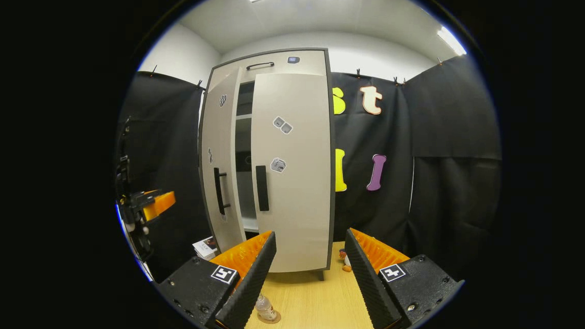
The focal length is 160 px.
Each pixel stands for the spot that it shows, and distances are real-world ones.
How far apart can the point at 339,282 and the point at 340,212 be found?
0.62 meters

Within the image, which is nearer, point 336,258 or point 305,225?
point 305,225

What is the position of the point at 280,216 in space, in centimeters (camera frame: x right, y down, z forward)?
(-3.7, 17.4, 44.5)

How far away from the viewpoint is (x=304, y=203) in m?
0.46

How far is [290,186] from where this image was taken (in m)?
0.45

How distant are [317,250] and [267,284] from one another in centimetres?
31.1

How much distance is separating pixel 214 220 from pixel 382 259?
2.053 ft

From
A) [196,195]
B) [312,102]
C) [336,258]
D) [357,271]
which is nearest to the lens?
[357,271]

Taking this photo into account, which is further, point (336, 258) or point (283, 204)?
point (336, 258)

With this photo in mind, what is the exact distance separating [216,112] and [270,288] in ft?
2.64

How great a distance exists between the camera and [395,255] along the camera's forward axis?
0.238 feet

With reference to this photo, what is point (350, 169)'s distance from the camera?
3.250 ft

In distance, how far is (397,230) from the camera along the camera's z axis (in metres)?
0.98

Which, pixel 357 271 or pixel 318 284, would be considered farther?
pixel 318 284

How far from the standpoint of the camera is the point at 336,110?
971 millimetres

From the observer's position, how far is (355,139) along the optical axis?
97.5cm

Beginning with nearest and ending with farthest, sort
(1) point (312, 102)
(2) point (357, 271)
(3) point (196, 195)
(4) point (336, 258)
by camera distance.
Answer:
(2) point (357, 271) < (1) point (312, 102) < (4) point (336, 258) < (3) point (196, 195)

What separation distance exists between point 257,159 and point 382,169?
3.043 feet

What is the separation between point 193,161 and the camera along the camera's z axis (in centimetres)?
83.5

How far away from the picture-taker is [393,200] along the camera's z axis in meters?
0.98

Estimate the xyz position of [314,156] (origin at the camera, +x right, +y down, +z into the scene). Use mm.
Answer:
(65, -29, 457)

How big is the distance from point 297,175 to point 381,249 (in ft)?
1.21

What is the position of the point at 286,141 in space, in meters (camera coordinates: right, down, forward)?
(-0.019, -0.075, 0.438)
